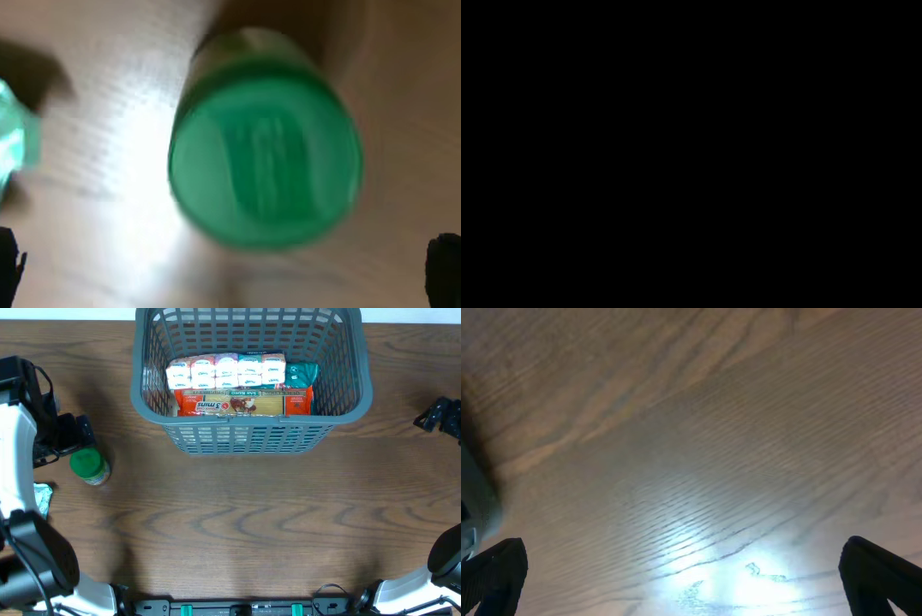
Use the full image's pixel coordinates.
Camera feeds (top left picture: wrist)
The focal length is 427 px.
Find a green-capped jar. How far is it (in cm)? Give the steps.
Location: (266, 158)
Endpoints: (171, 138), (359, 138)
Apparent size = 359 - 171 = 188 px
Real size ≈ 6.2 cm
Distance = focal length × real size / apparent size = 427 × 6.2 / 188 = 14.1 cm
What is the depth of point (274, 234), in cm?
15.3
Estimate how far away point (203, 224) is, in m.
0.15
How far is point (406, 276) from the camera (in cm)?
26.4
